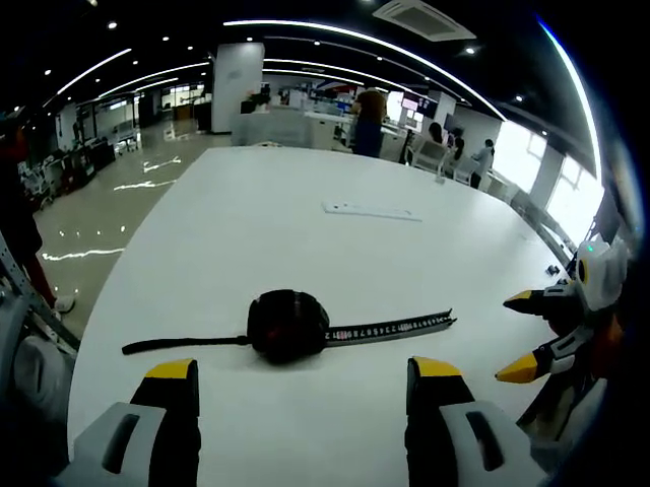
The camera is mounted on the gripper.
what is distance of the spot at pixel x=304, y=393 to the camera
A rough figure will do. Reply in plain English.
Answer:
Along the camera's viewing axis, the spot at pixel x=304, y=393 is 213 mm out.
Quick one: depth of the thin black strap at x=183, y=344? A rough figure will do. Reply in plain English.
Answer:
The thin black strap at x=183, y=344 has a depth from the camera of 227 mm.
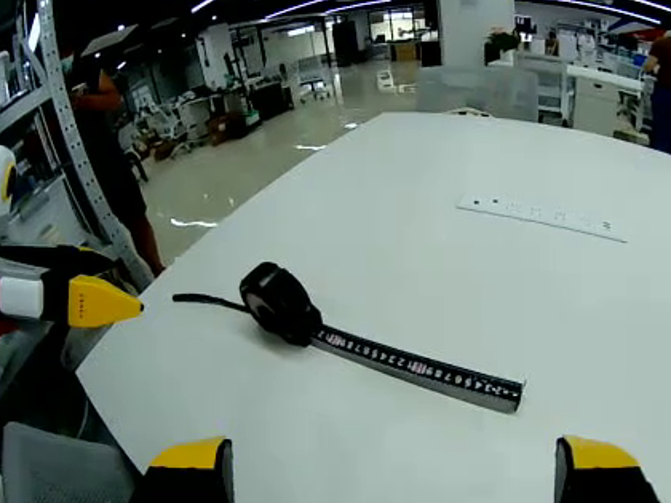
what is distance of the spot at pixel x=609, y=304 to the camera
A rough figure will do. Reply in plain English.
Answer:
Along the camera's viewing axis, the spot at pixel x=609, y=304 is 308 mm out.
Quick one: depth of the blade at x=416, y=366? A rough figure will do. Reply in plain English.
Answer:
The blade at x=416, y=366 has a depth from the camera of 308 mm.
